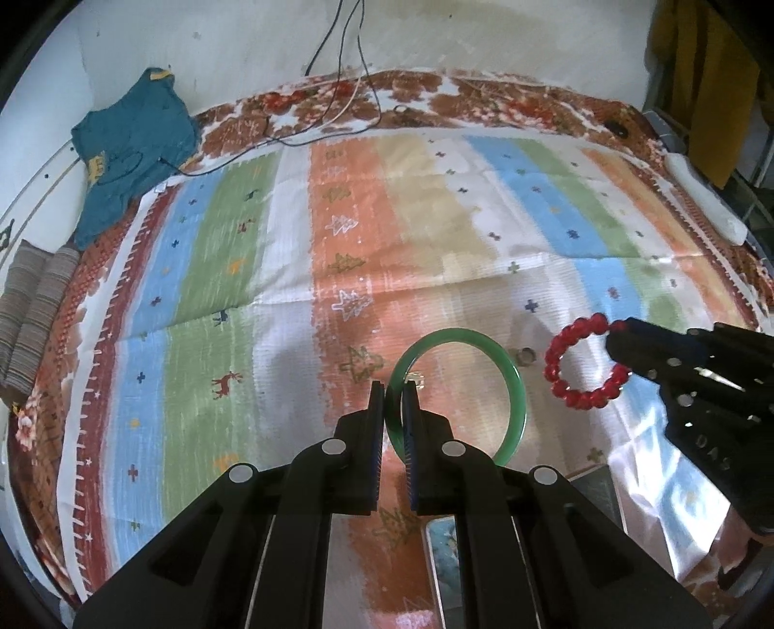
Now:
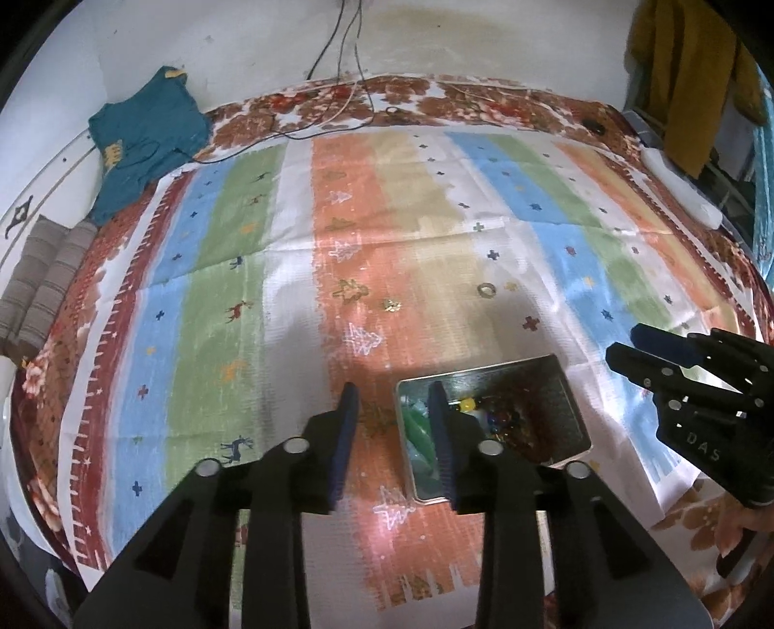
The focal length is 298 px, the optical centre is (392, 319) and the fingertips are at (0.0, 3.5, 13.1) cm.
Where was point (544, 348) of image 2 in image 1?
[588, 433]
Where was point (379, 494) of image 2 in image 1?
[401, 605]
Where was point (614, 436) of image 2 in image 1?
[646, 521]
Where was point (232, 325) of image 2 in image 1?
[222, 403]
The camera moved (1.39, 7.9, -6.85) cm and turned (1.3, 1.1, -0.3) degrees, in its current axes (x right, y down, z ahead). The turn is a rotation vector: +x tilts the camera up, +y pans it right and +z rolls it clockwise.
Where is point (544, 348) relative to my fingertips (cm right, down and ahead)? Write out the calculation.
Match in image 1: (588, 433)
Lens distortion: too large to triangulate
Depth by eye: about 29.0 cm
Right of the camera: about 16.4 cm
Down from the camera: about 3.1 cm
From the fingertips = (right, down, depth) - fingertips = (16.4, 3.1, 29.0) - (0.0, 3.5, 13.1) = (16.4, -0.4, 15.9) cm
Is that point where the fingertips would close? no
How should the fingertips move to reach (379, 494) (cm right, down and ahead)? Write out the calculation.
Match in image 1: (401, 605)
Lens distortion: too large to triangulate
Depth by eye: about 21.1 cm
Right of the camera: about -1.1 cm
Down from the camera: about 14.2 cm
From the fingertips = (right, down, depth) - fingertips = (-1.1, 14.2, 21.1) - (0.0, 3.5, 13.1) = (-1.1, 10.7, 8.0) cm
Is that point where the fingertips would close? no
